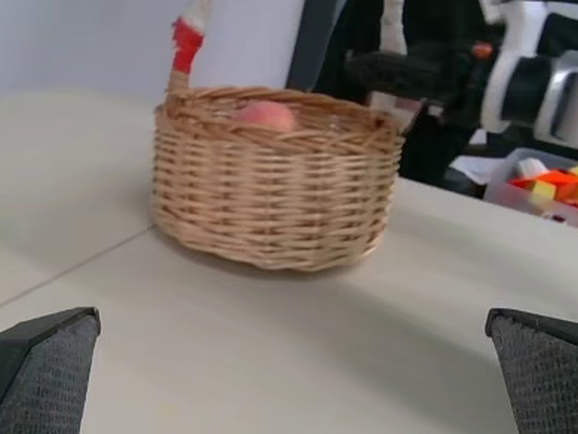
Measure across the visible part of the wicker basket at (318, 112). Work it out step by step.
True size ≈ 17.0 cm
Endpoints: (171, 81), (398, 129)
Apparent size = sqrt((398 - 171)^2 + (129 - 81)^2) = 232 px
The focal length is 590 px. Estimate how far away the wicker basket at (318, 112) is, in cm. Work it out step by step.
Depth = focal length * true size / apparent size = 590 * 17.0 / 232 = 43.2 cm
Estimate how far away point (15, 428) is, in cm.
6.9
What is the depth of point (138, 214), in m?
0.496
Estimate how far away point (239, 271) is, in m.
0.430
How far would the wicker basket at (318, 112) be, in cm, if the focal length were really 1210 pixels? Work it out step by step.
Depth = focal length * true size / apparent size = 1210 * 17.0 / 232 = 88.7 cm
